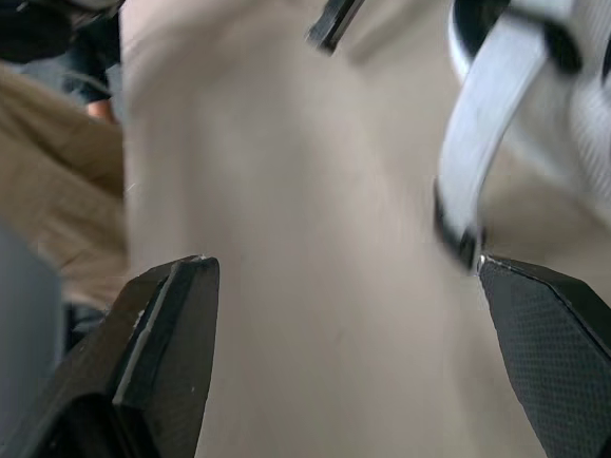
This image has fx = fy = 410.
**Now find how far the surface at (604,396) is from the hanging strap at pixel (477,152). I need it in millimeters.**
60mm.

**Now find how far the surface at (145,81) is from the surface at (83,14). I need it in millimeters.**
53mm.

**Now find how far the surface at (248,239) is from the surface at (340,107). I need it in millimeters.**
70mm.

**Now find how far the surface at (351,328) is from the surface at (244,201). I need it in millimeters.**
82mm.

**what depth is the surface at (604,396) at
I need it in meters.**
0.060m.

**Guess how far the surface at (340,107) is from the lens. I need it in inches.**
7.1in.

